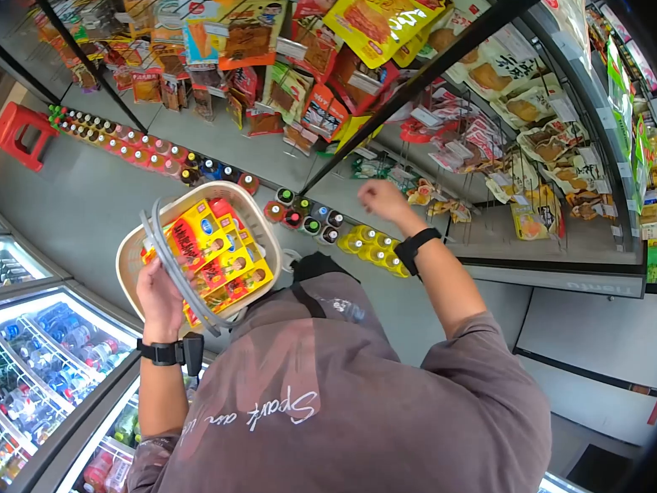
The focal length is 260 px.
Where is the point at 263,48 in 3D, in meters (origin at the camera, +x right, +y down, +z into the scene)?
(-0.178, -0.578, 0.572)

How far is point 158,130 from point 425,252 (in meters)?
1.358

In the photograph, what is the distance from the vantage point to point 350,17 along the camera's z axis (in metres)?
0.369

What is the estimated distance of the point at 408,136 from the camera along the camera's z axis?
77.3 centimetres

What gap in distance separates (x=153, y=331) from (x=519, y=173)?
1.081 meters

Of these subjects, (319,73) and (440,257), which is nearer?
(440,257)

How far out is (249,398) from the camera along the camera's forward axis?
0.254 meters

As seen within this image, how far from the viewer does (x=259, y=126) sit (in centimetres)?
112.8

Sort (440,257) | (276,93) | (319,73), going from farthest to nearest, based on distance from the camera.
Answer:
(276,93) → (319,73) → (440,257)

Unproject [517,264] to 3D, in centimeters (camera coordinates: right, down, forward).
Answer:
(92.0, 9.3, 100.1)

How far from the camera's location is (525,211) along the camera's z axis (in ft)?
2.951

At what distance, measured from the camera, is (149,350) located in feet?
0.949

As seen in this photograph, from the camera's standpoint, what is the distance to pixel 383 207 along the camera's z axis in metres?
0.478

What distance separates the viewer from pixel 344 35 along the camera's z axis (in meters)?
0.410

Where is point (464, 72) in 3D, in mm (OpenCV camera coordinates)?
(324, -393, 434)

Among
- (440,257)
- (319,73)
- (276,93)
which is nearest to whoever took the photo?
(440,257)

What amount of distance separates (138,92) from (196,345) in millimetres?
1373

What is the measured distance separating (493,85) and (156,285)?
0.822 metres

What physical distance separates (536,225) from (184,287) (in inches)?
52.16

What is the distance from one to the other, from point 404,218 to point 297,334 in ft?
0.896

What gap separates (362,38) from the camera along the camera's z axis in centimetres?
39.4

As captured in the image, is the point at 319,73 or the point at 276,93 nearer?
the point at 319,73
